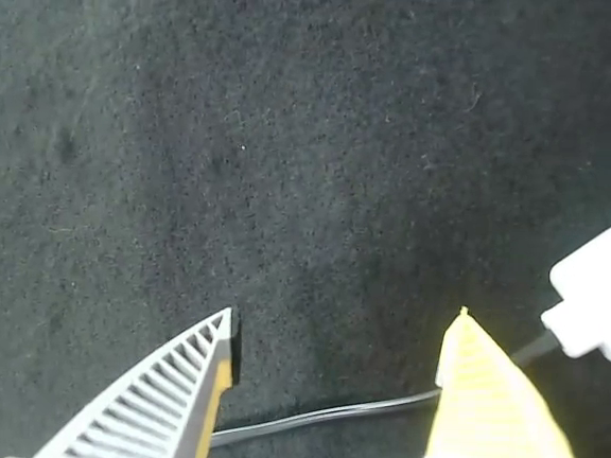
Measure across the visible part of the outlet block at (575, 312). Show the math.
True size ≈ 2.6 cm
Opposite edges: (575, 251), (575, 357)
Size in pixels = 357 - 251 = 106 px
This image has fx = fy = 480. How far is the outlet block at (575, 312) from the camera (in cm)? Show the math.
Distance from the camera = focal length · true size / size in pixels = 480 · 2.6 / 106 = 11.8 cm
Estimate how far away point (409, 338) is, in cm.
13.8
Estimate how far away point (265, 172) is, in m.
0.152
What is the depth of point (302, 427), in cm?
14.6
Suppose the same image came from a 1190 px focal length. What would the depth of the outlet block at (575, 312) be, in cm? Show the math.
Distance from the camera = focal length · true size / size in pixels = 1190 · 2.6 / 106 = 29.2 cm
